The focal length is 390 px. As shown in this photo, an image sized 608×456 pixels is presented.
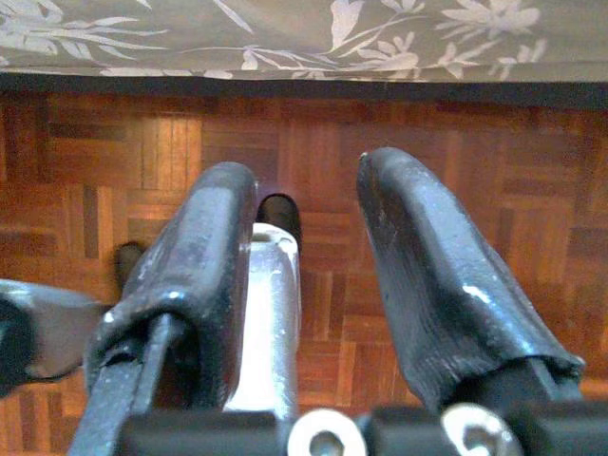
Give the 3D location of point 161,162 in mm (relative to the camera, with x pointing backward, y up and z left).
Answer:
(-664, 110, 245)

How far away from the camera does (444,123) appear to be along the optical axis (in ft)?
2.09

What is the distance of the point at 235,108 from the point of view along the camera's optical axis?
0.64m

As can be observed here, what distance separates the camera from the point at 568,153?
652 millimetres

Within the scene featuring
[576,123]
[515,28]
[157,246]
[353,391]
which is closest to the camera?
[157,246]

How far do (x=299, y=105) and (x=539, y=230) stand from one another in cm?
48.8

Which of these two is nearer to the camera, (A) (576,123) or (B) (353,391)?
(A) (576,123)

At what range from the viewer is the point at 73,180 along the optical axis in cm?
67.6

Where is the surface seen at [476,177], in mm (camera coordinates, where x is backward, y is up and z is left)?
(-657, 84, -310)

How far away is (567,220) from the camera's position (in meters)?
0.68

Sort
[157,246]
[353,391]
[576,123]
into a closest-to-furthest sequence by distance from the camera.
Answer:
[157,246], [576,123], [353,391]

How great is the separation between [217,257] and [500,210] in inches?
28.13

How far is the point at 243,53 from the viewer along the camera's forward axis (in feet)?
1.26

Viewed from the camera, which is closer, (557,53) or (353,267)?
(557,53)

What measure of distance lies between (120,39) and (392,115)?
43.0cm

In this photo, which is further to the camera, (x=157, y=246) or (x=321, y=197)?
(x=321, y=197)

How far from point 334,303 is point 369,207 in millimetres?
636

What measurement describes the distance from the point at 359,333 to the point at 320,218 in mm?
235

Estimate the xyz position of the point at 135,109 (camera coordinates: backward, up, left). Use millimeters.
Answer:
(-650, 200, 284)

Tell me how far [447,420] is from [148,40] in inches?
15.83

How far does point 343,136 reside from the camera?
0.64 m

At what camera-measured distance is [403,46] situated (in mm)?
360

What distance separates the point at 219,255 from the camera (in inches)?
2.40
